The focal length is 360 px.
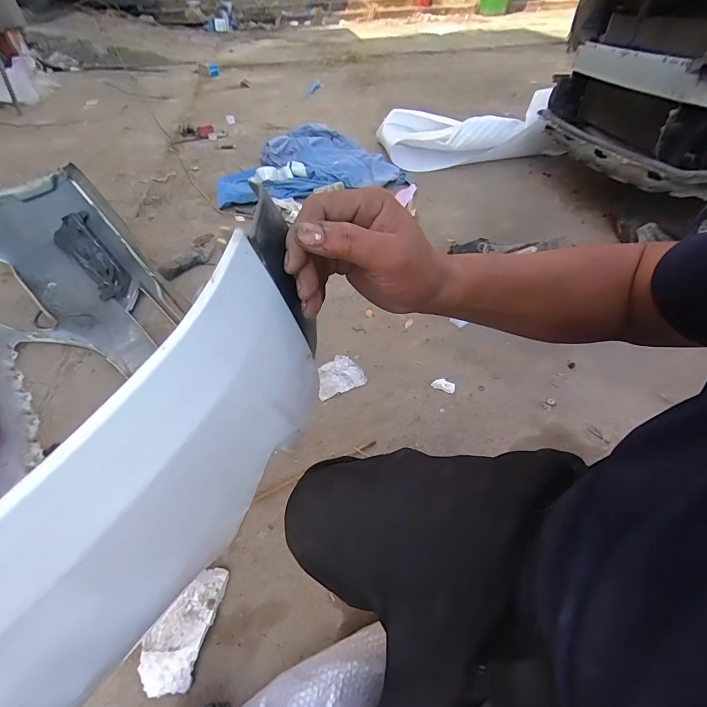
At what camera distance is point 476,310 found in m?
0.334

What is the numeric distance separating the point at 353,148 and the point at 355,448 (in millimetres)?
1876

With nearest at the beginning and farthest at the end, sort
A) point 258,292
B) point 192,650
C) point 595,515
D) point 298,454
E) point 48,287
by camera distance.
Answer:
point 258,292 < point 595,515 < point 192,650 < point 298,454 < point 48,287

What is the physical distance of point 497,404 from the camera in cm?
100.5

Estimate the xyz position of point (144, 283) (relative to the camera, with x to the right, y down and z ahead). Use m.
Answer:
(-0.800, -0.266, 1.392)

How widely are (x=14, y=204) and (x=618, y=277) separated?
6.545 feet

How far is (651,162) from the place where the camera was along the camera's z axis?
4.188 feet

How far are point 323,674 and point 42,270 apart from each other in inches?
64.96

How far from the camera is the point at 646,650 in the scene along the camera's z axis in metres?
0.220

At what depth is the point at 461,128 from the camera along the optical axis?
2.046 meters

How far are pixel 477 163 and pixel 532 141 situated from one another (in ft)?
0.982

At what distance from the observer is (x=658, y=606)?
0.216 metres

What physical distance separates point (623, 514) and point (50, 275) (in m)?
1.831

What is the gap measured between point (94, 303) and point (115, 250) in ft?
0.752

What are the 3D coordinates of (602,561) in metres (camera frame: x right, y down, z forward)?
(0.181, 0.151, 0.264)

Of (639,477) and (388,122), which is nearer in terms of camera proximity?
(639,477)

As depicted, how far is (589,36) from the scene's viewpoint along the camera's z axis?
59.54 inches

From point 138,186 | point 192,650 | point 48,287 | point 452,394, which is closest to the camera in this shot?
point 192,650

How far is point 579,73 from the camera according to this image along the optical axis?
1592 millimetres

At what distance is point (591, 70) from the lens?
151.1 cm

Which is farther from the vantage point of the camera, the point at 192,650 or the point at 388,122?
the point at 388,122

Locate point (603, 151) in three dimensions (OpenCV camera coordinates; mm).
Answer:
(981, -793, 1427)

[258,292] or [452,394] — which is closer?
[258,292]
